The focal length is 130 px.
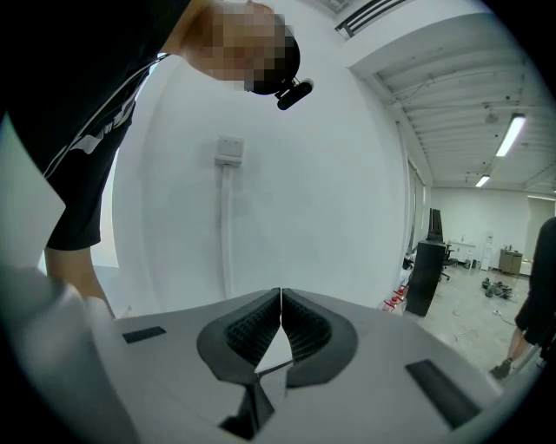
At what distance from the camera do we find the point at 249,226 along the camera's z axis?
44.4 cm

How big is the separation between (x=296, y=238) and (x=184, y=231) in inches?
16.04

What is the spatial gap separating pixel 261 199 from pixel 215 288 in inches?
14.10

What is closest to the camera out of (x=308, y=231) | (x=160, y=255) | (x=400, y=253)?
(x=160, y=255)

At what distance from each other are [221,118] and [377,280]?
1.554m

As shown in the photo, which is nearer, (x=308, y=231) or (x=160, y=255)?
(x=160, y=255)

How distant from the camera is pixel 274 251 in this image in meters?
0.496

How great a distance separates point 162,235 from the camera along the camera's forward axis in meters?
0.319

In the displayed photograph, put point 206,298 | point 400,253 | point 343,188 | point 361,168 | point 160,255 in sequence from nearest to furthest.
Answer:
point 160,255
point 206,298
point 343,188
point 361,168
point 400,253

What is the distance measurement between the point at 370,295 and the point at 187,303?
1345mm

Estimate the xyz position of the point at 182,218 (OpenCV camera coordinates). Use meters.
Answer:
(-0.301, -0.021, 0.345)

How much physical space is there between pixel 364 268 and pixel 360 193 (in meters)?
0.539

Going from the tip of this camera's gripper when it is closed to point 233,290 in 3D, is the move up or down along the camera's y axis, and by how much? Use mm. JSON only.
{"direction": "down", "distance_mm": 189}

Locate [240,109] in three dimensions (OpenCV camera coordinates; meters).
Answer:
(-0.150, -0.422, 0.375)

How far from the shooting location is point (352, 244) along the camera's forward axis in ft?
2.382

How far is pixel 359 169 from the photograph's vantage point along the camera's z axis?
2.315ft

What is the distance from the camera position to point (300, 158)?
1.662ft

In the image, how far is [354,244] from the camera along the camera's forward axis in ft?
2.427

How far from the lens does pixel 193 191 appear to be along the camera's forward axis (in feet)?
1.153

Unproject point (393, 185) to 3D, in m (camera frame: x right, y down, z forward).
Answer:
(1.103, -0.393, 1.023)

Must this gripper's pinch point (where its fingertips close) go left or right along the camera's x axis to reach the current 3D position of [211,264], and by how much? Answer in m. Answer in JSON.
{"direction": "left", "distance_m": 0.226}

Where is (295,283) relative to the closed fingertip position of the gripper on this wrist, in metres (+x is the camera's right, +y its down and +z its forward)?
(0.072, 0.210, 0.456)

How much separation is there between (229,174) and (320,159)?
0.405 m

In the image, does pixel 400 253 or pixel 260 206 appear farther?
pixel 400 253

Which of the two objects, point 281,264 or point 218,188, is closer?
point 218,188

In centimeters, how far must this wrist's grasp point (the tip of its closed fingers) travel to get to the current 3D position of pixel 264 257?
38.3

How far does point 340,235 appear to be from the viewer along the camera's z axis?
66.5cm
